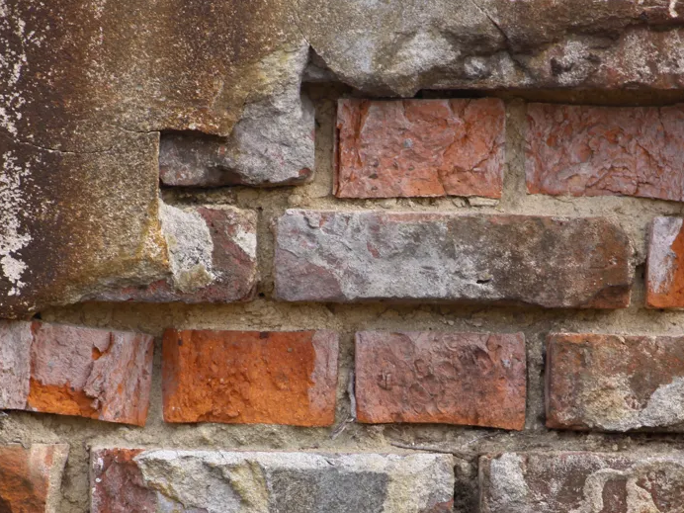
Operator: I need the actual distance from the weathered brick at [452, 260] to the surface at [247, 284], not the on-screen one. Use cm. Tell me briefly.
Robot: Around 14 cm.
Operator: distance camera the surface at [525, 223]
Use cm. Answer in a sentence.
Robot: The surface at [525, 223] sits about 104 cm away.
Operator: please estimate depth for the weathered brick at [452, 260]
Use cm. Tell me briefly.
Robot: 104 cm, roughly.
